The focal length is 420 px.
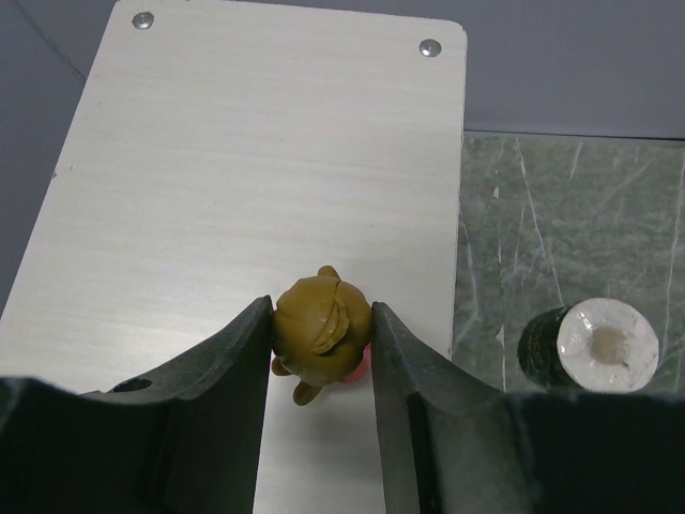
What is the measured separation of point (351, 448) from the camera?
6.57 inches

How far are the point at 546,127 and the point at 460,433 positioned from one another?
66.1 cm

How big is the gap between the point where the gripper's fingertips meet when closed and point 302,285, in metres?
0.01

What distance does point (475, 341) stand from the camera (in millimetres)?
520

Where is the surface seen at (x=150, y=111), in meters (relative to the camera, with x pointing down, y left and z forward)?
(-0.076, 0.098, 0.215)

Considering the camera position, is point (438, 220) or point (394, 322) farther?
point (438, 220)

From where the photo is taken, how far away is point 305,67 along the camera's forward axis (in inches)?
8.72

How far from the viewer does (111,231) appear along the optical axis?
0.20 metres

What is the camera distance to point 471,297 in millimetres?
536

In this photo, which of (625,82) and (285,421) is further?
(625,82)

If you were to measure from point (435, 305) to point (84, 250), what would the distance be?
6.41 inches

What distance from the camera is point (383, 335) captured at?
11.1cm

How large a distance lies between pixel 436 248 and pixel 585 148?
1.745 feet

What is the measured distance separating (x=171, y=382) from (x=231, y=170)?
145 millimetres

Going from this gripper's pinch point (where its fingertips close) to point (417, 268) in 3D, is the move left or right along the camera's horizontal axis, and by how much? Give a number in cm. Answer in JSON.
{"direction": "right", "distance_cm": 4.0}

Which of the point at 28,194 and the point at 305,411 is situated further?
the point at 28,194

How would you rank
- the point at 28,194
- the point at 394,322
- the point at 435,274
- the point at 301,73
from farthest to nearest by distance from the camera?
the point at 28,194 → the point at 301,73 → the point at 435,274 → the point at 394,322

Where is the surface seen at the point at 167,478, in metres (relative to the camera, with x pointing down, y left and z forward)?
(0.032, 0.026, 0.061)

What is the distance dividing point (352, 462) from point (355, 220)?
0.10 m

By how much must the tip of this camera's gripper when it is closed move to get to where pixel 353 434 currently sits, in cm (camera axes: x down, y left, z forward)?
(5.3, -1.1, 1.9)

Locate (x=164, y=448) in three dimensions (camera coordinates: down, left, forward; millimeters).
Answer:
(25, 24, 56)

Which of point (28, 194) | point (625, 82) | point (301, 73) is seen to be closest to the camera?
point (301, 73)

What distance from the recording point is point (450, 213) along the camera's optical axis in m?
0.20

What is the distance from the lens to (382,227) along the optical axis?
0.19 m

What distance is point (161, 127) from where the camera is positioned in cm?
21.2

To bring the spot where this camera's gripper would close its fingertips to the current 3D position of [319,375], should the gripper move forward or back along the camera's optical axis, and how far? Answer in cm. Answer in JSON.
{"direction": "back", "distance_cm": 2.0}

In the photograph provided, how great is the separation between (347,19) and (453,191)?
11.6 cm
